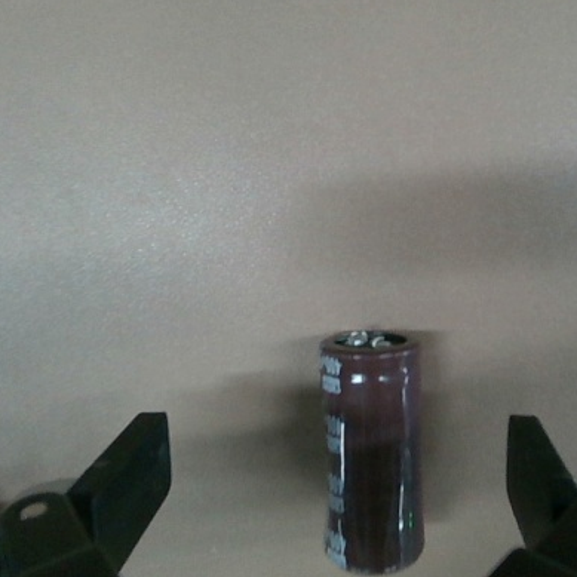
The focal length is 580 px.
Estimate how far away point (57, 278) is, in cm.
18.4
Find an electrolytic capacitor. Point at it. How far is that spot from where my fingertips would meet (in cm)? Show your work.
Where the fingertips would meet: at (338, 446), depth ≈ 16.4 cm
Electrolytic capacitor: at (371, 370), depth ≈ 15.4 cm
Ahead = object depth − fingertip depth = 15.4 − 16.4 = -1.0 cm
Right of the fingertips ≈ 1.0 cm
Down from the fingertips ≈ -2.4 cm
Straight-line distance = √(ahead² + right² + down²) = √((-1.0)² + 1.0² + (-2.4)²) = 2.8 cm
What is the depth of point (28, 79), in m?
0.183
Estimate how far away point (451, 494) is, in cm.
18.3
